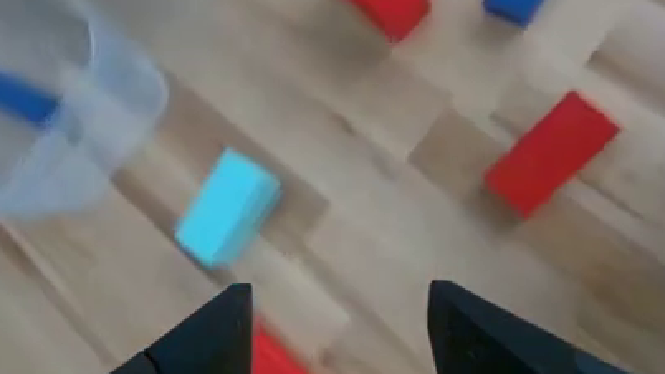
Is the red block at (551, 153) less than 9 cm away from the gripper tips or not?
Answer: no
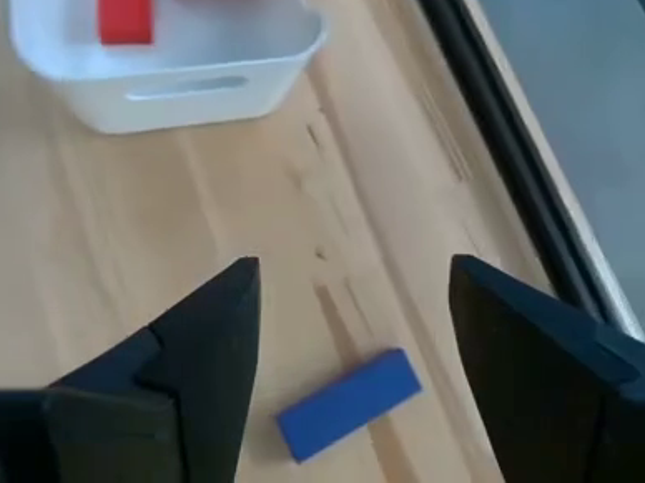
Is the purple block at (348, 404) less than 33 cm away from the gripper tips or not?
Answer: yes
